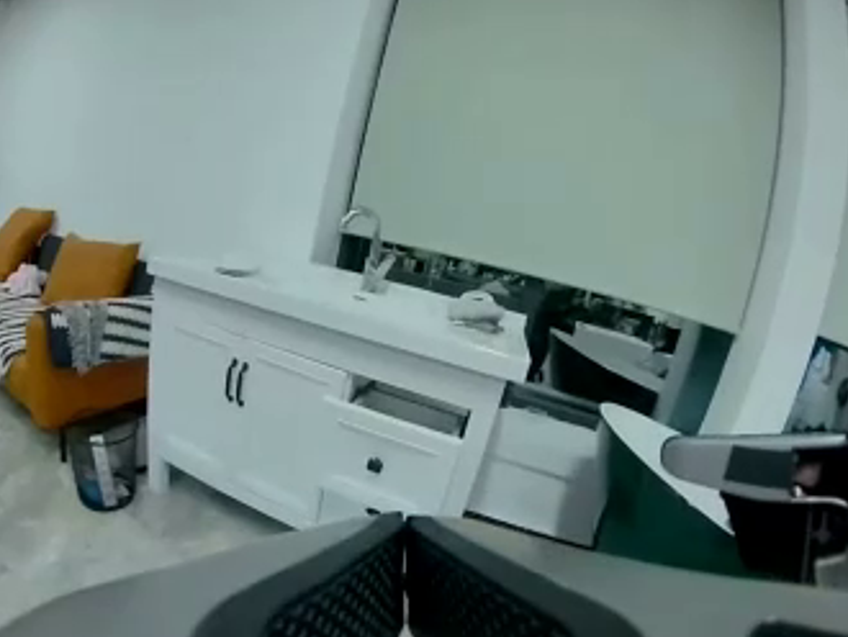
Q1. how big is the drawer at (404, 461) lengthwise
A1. ~261 mm

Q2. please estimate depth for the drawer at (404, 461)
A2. ~746 mm

